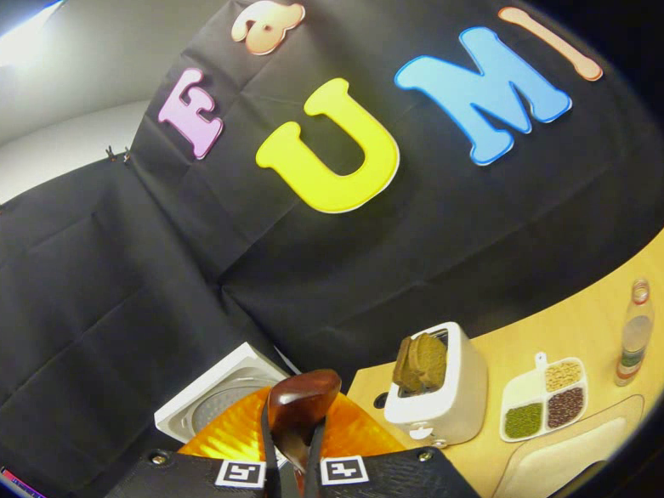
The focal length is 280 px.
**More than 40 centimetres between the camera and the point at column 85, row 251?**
Yes.

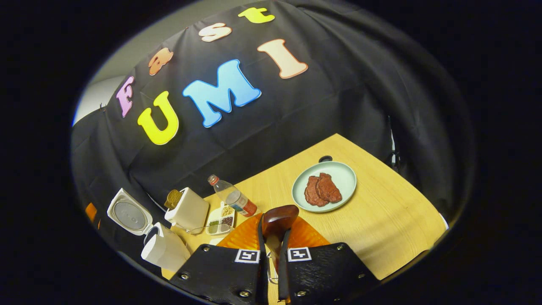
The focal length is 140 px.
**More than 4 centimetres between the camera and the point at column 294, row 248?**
Yes.

